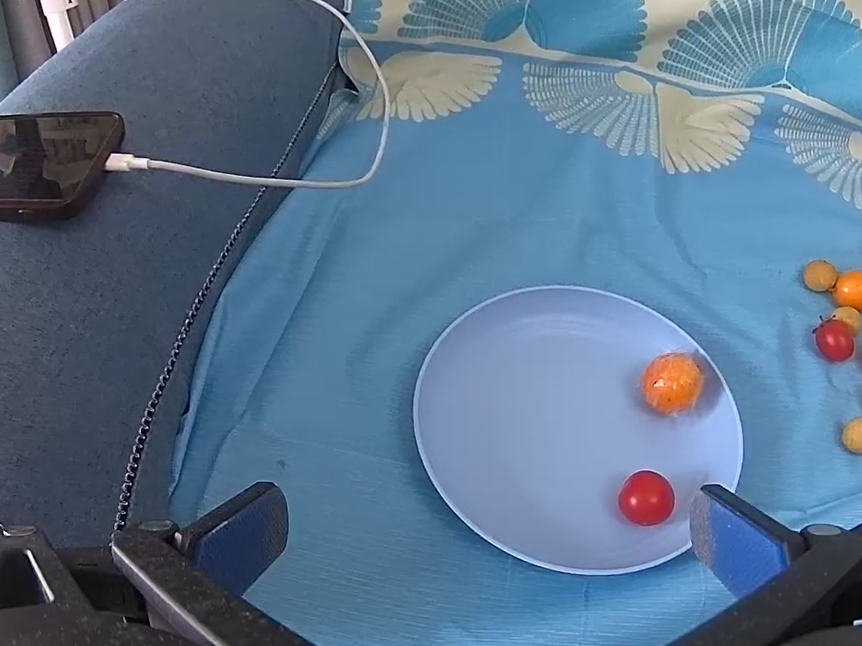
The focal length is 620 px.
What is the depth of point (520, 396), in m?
0.370
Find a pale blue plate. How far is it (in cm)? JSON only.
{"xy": [531, 416], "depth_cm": 36.3}
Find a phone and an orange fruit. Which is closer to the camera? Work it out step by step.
Phone: at (17, 167), depth ≈ 23.2 cm
Orange fruit: at (674, 378), depth ≈ 35.6 cm
Compare the depths: 23.2 < 35.6
Closer to the camera: phone
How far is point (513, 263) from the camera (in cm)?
43.9
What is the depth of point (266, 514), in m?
0.120
